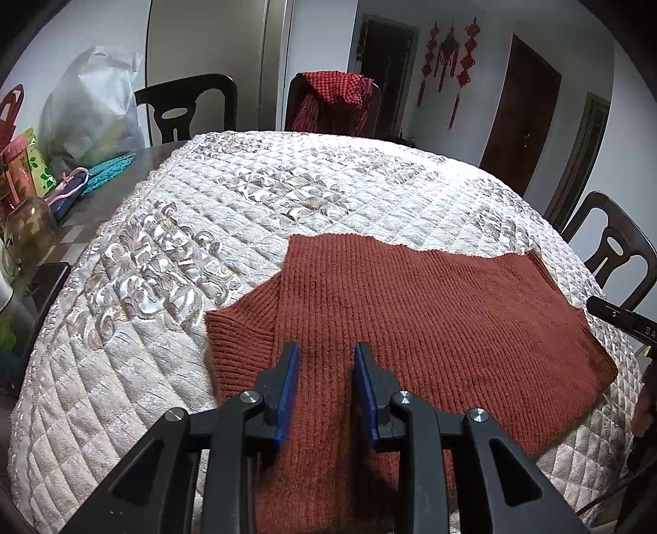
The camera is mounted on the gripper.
Operator: In terms of distance from the camera, does the quilted cream table cover near (246,197) exceed the rust-red knitted sweater near (431,321)?
Robot: Yes.
Operator: What's the length of the vector from the red checked cloth near (337,93) to the rust-red knitted sweater near (431,321)? Give it in centimeters.
Robot: 99.6
Operator: which one is more distant the red checked cloth near (337,93) or the surface at (187,215)
Robot: red checked cloth near (337,93)
